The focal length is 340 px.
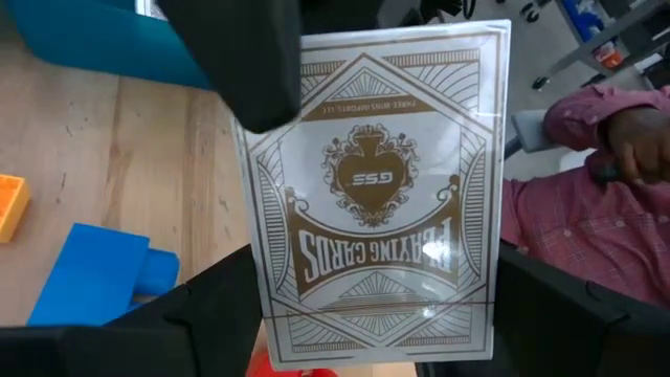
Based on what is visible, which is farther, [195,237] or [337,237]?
[195,237]

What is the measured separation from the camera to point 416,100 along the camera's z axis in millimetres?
81

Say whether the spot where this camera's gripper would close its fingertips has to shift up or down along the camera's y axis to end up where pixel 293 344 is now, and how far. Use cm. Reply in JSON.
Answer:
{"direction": "down", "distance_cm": 2.5}

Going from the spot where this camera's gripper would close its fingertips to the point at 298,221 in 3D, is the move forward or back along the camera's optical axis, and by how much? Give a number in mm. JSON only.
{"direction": "back", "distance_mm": 21}

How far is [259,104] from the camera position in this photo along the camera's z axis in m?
0.065

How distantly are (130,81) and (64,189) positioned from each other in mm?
99

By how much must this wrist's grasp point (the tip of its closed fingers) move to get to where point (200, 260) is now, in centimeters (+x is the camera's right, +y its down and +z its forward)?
(-10.7, 2.9, 12.8)

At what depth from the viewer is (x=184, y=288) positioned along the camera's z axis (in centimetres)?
7.2

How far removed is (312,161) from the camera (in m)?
0.085

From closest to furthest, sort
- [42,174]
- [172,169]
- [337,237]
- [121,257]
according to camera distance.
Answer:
1. [337,237]
2. [121,257]
3. [42,174]
4. [172,169]

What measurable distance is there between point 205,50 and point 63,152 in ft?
0.722

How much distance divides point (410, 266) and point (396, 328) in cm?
2.0

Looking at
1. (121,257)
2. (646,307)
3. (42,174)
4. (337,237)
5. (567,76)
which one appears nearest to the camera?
(646,307)

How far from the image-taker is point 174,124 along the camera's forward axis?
0.269m

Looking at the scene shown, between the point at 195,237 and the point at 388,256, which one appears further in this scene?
the point at 195,237

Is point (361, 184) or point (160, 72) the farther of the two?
point (160, 72)

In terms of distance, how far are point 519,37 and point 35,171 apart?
11.084ft

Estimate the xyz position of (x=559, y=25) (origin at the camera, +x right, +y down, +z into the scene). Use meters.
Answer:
(2.119, -1.587, 3.204)

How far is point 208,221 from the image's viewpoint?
0.826 ft

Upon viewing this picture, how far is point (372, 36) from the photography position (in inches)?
3.06

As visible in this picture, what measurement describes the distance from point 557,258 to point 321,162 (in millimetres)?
765

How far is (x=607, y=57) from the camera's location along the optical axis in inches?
97.65

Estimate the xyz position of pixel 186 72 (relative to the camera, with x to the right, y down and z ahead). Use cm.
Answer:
(-12.2, -9.6, 27.2)

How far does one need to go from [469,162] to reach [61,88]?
0.281m

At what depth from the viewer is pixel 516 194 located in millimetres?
822

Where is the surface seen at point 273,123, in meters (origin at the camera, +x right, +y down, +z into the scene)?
(-0.012, -0.013, 0.066)

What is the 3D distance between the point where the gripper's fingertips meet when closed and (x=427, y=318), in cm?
2.7
